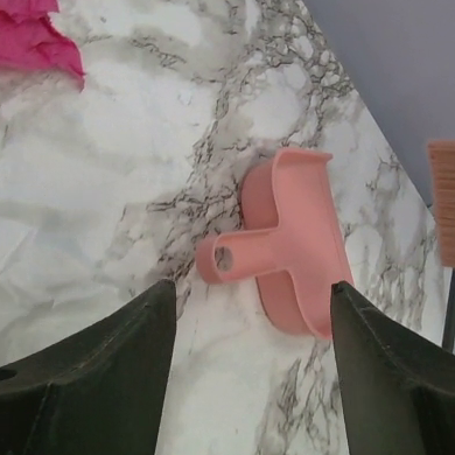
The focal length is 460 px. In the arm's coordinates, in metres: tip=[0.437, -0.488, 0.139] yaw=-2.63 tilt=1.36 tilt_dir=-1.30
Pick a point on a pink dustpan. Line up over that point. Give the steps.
Pink dustpan: at (273, 198)
Going straight down, the gripper lands at: (88, 329)
Offset right in the image ≈ 0.095 m
Offset up in the image ≈ 0.092 m
Image right, in the arm's axes = (cos(yaw), sin(yaw)) = (cos(-2.63), sin(-2.63)) = (-0.872, -0.490)
Image up, in the arm's axes = (-sin(yaw), cos(yaw)) = (0.490, -0.872)
Move = offset right × image right + offset up × image up = 0.095 × (-0.872, -0.490) + 0.092 × (0.490, -0.872) = (-0.038, -0.127) m
New position = tip + move = (0.437, -0.488) + (-0.038, -0.127) = (0.399, -0.615) m
Distance to move = √((-0.038)² + (-0.127)²) = 0.133 m
Lined up before moving (within 0.02 m)? 0.133 ≥ 0.02, so no
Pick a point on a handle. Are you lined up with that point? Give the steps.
Handle: at (244, 253)
Going straight down, the gripper lands at: (88, 329)
Offset right in the image ≈ 0.069 m
Offset up in the image ≈ 0.047 m
Image right, in the arm's axes = (cos(yaw), sin(yaw)) = (cos(-2.63), sin(-2.63)) = (-0.872, -0.490)
Image up, in the arm's axes = (-sin(yaw), cos(yaw)) = (0.490, -0.872)
Move = offset right × image right + offset up × image up = 0.069 × (-0.872, -0.490) + 0.047 × (0.490, -0.872) = (-0.037, -0.075) m
New position = tip + move = (0.437, -0.488) + (-0.037, -0.075) = (0.400, -0.563) m
Distance to move = √((-0.037)² + (-0.075)²) = 0.084 m
Lined up (within 0.02 m)? 0.084 ≥ 0.02, so no
